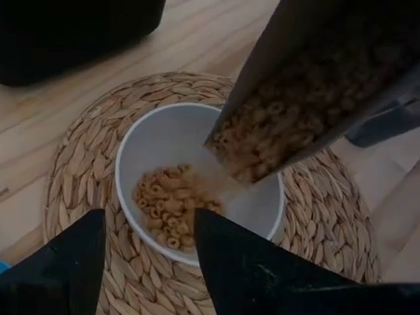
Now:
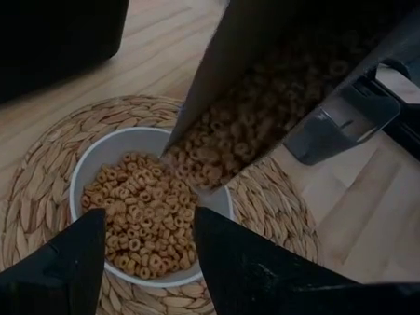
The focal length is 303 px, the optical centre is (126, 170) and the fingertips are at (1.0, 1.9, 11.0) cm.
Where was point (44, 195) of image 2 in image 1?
[85, 171]
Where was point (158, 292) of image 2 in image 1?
[197, 272]
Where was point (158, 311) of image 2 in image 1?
[199, 291]
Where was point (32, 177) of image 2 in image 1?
[73, 154]
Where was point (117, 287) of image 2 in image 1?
[158, 265]
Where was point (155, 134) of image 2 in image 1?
[202, 110]
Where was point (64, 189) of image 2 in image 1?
[105, 166]
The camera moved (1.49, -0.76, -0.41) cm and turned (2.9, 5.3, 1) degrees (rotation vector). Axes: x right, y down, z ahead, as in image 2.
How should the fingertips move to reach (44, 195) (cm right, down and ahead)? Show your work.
Same point in image 1: (85, 171)
Lens distortion: small, but the parallax is too slight for a reliable depth
Estimated depth ~ 32.3 cm
Right of the camera = (x - centre x) * depth / focal length = (44 - 126) * 32.3 / 303 = -8.7 cm
Down from the camera = (y - centre y) * depth / focal length = (195 - 170) * 32.3 / 303 = 2.7 cm
Offset = (right, down, depth) - fingertips = (-8.7, 2.7, 32.3) - (1.0, 1.9, 11.0) = (-9.7, 0.8, 21.3) cm
Would the fingertips close on that exact spot? no
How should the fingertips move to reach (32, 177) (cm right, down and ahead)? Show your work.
Same point in image 1: (73, 154)
Lens distortion: small, but the parallax is too slight for a reliable depth
Estimated depth ~ 33.0 cm
Right of the camera = (x - centre x) * depth / focal length = (32 - 126) * 33.0 / 303 = -10.2 cm
Down from the camera = (y - centre y) * depth / focal length = (177 - 170) * 33.0 / 303 = 0.8 cm
Offset = (right, down, depth) - fingertips = (-10.2, 0.8, 33.0) - (1.0, 1.9, 11.0) = (-11.2, -1.1, 22.0) cm
Would the fingertips close on that exact spot? no
